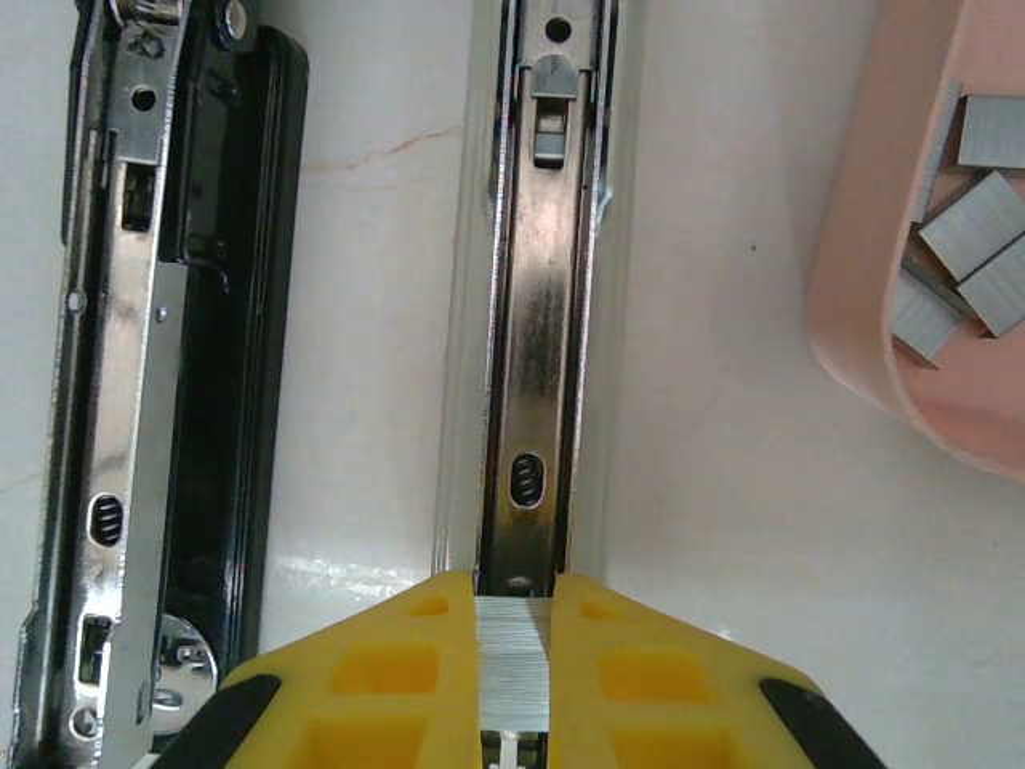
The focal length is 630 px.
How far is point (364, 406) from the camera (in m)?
0.132
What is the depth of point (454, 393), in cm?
13.0
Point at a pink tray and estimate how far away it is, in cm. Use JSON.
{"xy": [931, 44], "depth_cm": 8.4}
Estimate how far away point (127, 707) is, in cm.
11.3
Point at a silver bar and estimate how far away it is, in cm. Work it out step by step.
Pixel: (995, 119)
Endpoints: (991, 96), (991, 167)
Size in the image = 167 - 96 = 71 px
Physical size ≈ 1.2 cm
Depth = focal length · physical size / size in the image = 630 · 1.2 / 71 = 10.6 cm
